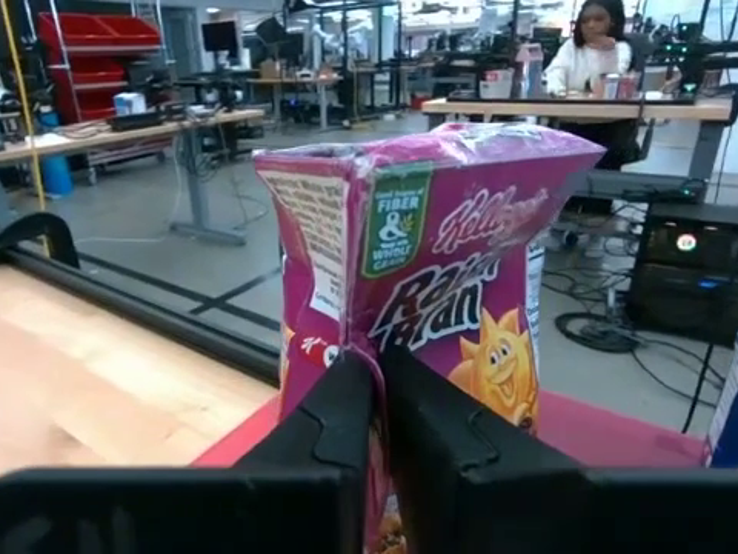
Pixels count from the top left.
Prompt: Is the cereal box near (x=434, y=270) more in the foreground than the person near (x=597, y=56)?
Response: yes

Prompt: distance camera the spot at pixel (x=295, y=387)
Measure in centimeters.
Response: 11.1 centimeters

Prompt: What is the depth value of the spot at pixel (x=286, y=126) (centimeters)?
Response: 571.8 centimeters

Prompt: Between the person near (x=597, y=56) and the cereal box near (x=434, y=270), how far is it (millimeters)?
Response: 2616 millimeters

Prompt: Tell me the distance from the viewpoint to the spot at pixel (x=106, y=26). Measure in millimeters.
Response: 4341 millimeters

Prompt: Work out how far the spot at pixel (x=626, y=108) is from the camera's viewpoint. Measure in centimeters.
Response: 207.7 centimeters

